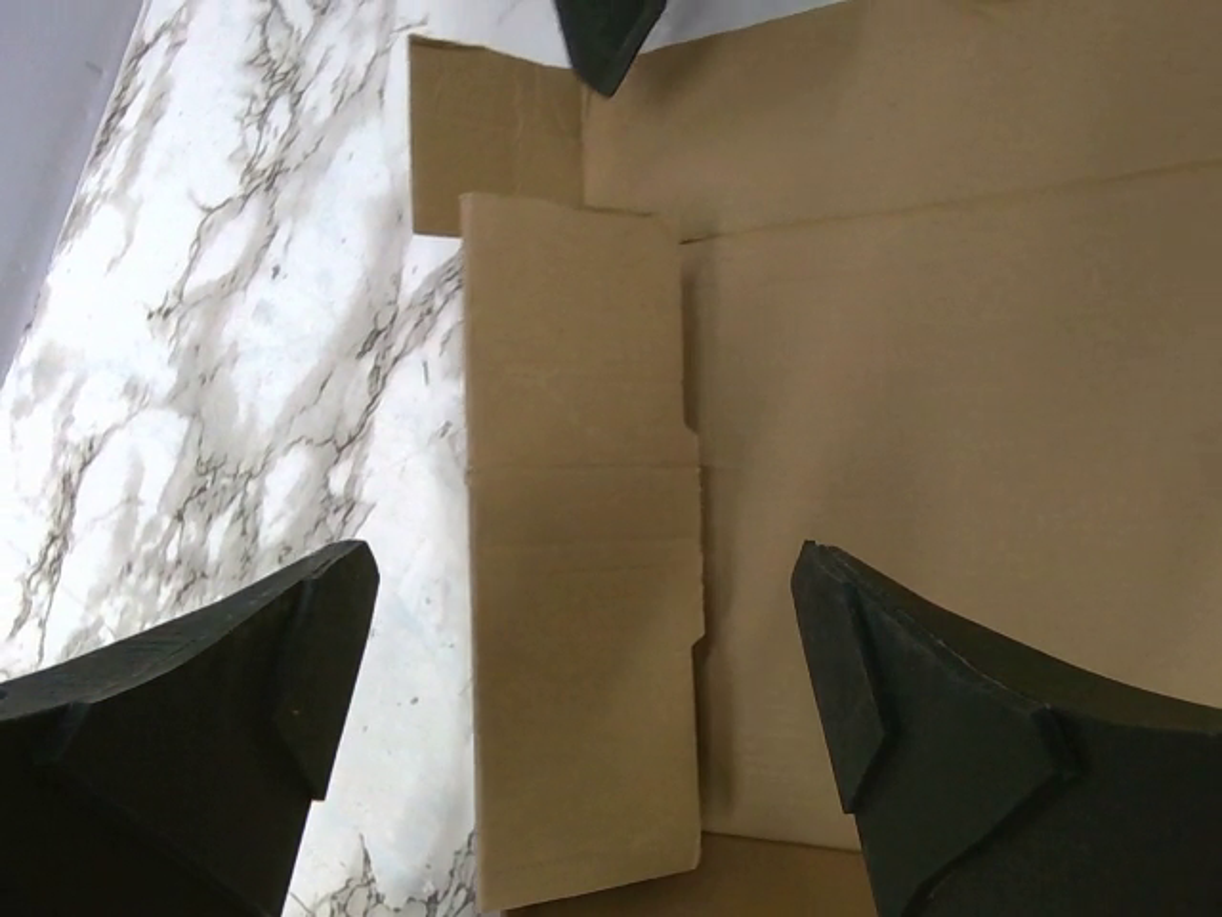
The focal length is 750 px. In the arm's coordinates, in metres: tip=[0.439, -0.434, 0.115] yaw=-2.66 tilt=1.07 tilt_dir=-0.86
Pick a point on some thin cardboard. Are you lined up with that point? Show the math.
Thin cardboard: at (944, 209)
Going straight down, the gripper lands at: (669, 567)
Error right in the picture ≈ 0.075 m
Error up in the picture ≈ 0.102 m
Picture right, in the arm's axes = (cos(yaw), sin(yaw)) = (cos(-2.66), sin(-2.66)) = (-0.886, -0.463)
Picture up, in the arm's axes = (-sin(yaw), cos(yaw)) = (0.463, -0.886)
Move = error right × picture right + error up × picture up = 0.075 × (-0.886, -0.463) + 0.102 × (0.463, -0.886) = (-0.019, -0.125) m
New position = tip + move = (0.439, -0.434) + (-0.019, -0.125) = (0.420, -0.559) m
Length of the move = √((-0.019)² + (-0.125)²) = 0.126 m
Lined up (within 0.02 m)? 0.126 ≥ 0.02, so no
